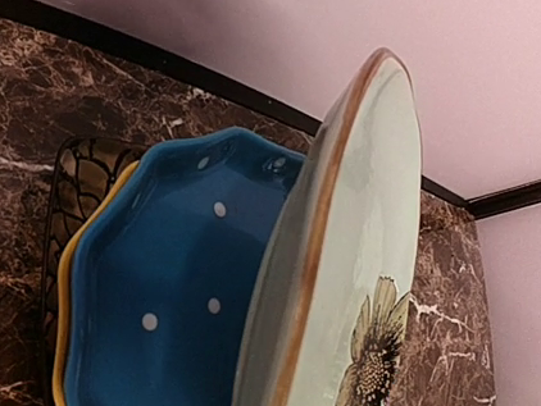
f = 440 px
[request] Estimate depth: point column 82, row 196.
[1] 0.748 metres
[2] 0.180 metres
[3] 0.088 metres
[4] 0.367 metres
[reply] 2
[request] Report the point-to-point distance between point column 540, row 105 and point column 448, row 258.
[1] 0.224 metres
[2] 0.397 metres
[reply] 1
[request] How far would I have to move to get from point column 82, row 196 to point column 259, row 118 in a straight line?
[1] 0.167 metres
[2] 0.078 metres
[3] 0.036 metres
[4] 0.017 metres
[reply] 1
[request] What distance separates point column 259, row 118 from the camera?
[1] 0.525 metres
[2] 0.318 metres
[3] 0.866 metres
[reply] 2
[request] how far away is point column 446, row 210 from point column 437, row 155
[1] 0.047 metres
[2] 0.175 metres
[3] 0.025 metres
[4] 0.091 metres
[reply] 4
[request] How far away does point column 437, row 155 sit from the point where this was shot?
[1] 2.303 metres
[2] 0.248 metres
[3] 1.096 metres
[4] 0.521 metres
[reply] 4
